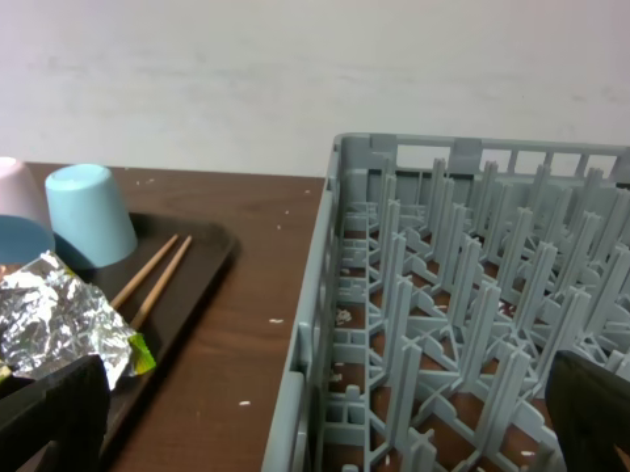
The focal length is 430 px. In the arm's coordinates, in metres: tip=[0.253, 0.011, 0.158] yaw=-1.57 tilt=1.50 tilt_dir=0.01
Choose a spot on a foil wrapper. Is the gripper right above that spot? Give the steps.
Foil wrapper: pixel (47, 321)
Spot straight below the gripper: below the picture
Gap right in the picture ≈ -0.175 m
Gap up in the picture ≈ 0.133 m
Picture right, in the arm's axes = (cos(yaw), sin(yaw)) = (cos(-1.57), sin(-1.57)) = (0.001, -1.000)
Picture up, in the arm's axes = (-sin(yaw), cos(yaw)) = (1.000, 0.001)
Move = gap right × picture right + gap up × picture up = -0.175 × (0.001, -1.000) + 0.133 × (1.000, 0.001) = (0.133, 0.175) m
New position = tip + move = (0.253, 0.011) + (0.133, 0.175) = (0.386, 0.186) m
Length of the move = √(0.133² + 0.175²) = 0.220 m
Lined up (within 0.02 m)? 0.220 ≥ 0.02, so no
